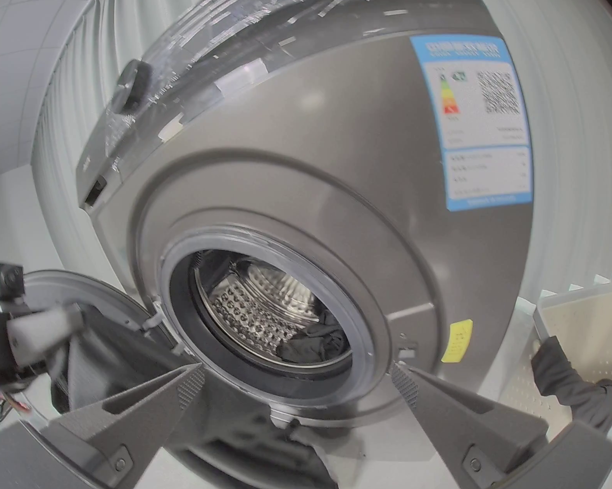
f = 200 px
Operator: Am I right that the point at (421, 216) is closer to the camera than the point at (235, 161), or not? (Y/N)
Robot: Y.
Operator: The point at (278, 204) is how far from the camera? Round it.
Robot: 6 in.
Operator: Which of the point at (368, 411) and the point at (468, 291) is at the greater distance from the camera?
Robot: The point at (368, 411).
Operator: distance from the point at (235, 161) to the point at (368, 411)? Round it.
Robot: 15 in.
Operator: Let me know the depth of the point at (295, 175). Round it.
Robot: 6 in.
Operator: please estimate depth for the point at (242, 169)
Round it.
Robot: 6 in.
